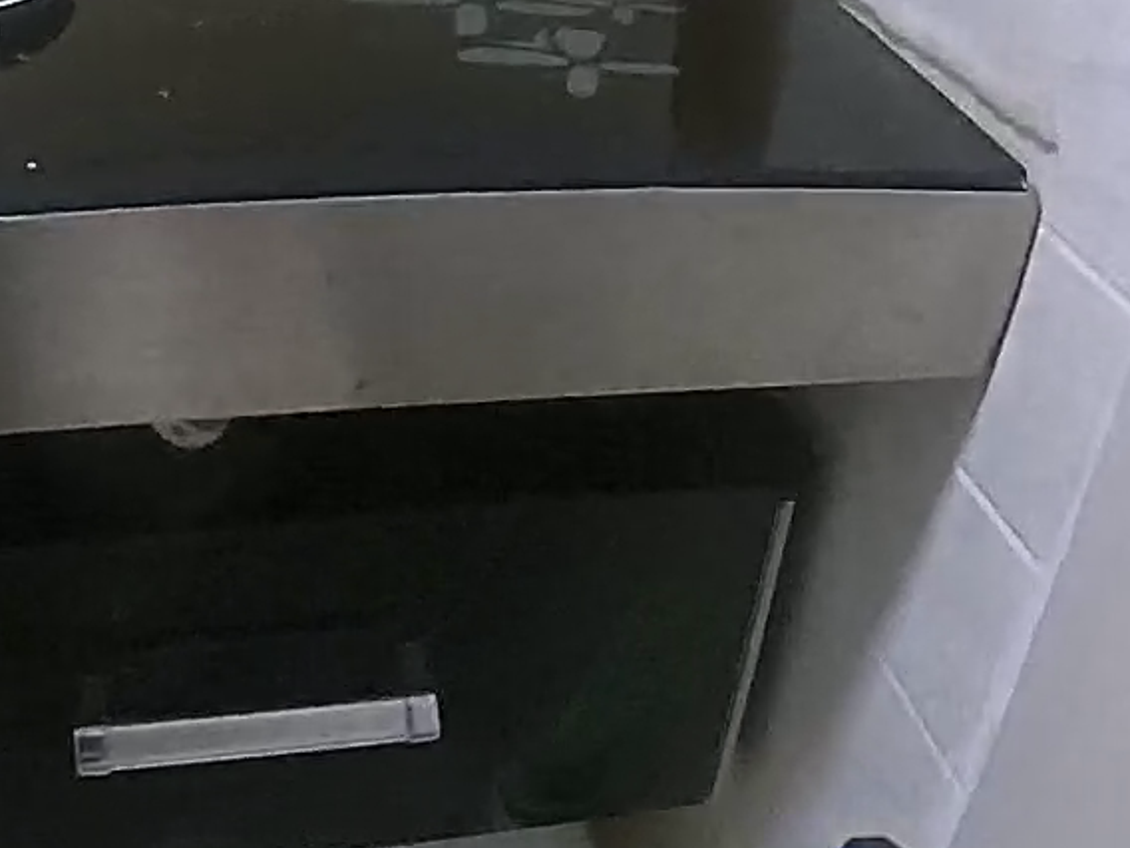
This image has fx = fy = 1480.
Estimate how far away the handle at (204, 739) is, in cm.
57.3
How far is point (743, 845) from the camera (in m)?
0.71
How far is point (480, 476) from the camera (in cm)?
57.8
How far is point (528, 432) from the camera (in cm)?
60.0
